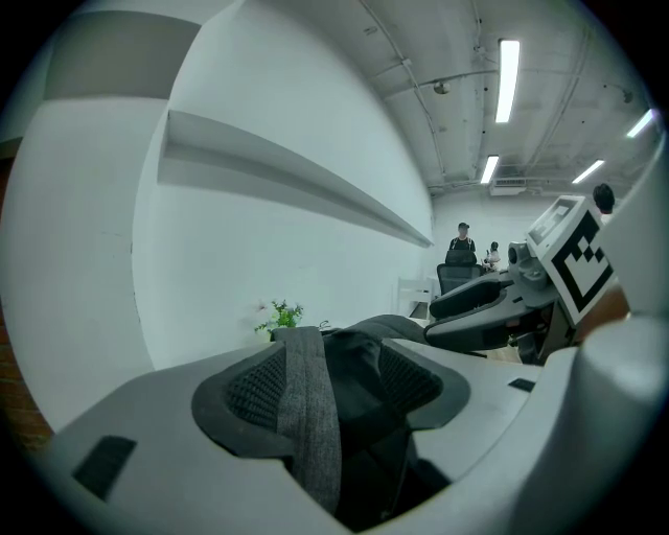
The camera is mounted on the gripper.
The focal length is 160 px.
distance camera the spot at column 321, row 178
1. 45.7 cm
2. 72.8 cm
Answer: 2
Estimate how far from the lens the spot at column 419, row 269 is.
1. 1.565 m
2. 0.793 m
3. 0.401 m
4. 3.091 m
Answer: 4
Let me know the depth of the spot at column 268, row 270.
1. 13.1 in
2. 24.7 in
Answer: 2
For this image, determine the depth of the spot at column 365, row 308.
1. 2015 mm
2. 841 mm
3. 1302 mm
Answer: 3
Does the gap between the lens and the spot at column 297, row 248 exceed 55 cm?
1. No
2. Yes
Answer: 2
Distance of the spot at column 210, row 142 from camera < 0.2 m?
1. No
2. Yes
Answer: 1
